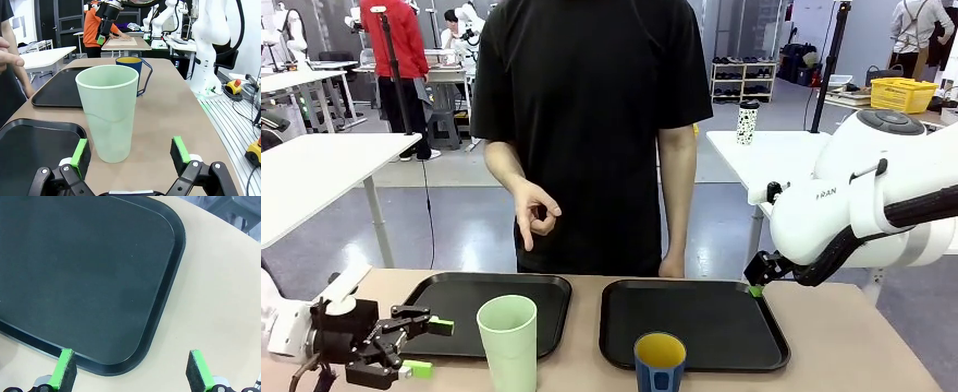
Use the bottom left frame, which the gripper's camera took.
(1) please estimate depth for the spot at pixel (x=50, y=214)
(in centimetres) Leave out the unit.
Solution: 27.8
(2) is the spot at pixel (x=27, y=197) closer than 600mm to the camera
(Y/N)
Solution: Y
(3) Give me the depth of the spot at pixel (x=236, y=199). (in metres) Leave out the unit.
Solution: 0.793
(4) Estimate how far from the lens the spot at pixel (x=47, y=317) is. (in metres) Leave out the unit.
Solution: 0.274
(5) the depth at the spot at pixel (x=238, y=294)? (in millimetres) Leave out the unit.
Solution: 301
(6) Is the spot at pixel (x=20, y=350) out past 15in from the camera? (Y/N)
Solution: N
